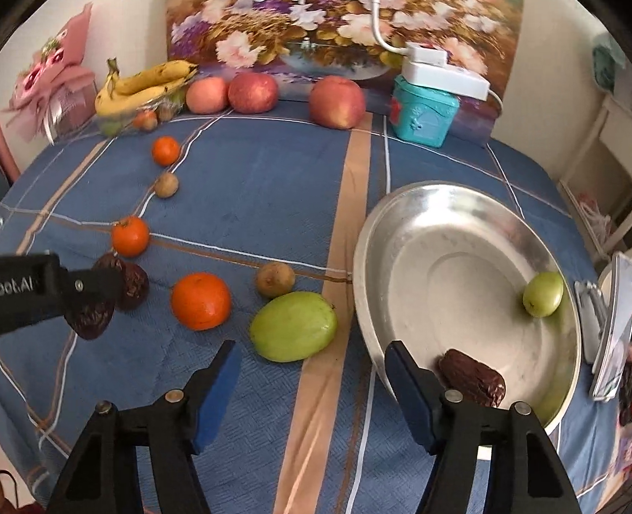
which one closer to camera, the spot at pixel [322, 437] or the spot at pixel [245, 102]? spot at pixel [322, 437]
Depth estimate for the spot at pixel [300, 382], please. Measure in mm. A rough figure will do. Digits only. 143
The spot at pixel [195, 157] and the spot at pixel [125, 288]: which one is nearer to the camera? spot at pixel [125, 288]
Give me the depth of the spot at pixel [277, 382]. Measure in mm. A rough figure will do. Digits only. 143
